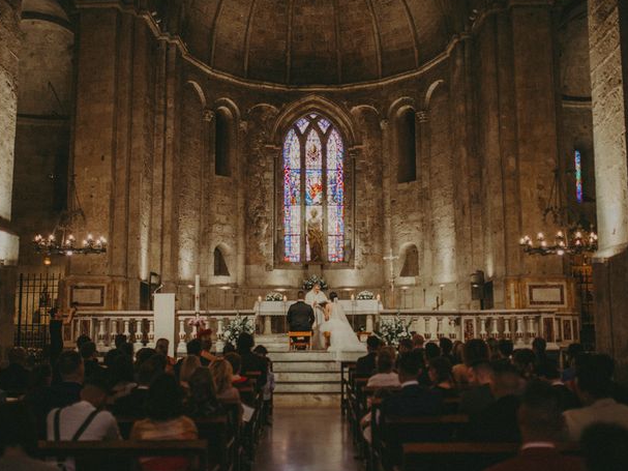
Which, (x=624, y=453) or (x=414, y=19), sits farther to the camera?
(x=414, y=19)

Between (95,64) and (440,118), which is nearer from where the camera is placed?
(95,64)

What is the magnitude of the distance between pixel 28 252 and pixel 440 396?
847 inches

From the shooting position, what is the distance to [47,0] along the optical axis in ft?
75.5

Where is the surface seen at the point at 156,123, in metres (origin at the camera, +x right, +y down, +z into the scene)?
(-5.06, -3.60, 23.63)

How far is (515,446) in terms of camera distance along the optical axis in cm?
438

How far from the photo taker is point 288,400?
1472cm

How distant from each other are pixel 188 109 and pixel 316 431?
18109 mm

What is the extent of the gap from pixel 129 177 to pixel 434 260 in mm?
11484

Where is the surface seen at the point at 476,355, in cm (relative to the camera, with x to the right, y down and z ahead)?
(183, 135, 828)

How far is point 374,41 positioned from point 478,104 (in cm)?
712

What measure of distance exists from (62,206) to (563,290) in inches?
658

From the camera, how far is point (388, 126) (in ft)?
94.8

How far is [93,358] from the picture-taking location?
9960 millimetres

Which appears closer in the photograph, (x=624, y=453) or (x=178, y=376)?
(x=624, y=453)

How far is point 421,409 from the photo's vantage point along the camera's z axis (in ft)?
19.9

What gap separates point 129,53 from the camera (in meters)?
20.9

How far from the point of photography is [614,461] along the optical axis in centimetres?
248

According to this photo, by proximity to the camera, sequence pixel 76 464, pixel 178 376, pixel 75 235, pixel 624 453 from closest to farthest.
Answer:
1. pixel 624 453
2. pixel 76 464
3. pixel 178 376
4. pixel 75 235

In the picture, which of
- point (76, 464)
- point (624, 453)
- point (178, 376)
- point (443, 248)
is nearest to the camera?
point (624, 453)

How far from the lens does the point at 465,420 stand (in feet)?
19.0

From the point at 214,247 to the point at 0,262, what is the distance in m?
14.9

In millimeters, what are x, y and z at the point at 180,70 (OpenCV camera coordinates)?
(-4603, -5674, 25310)
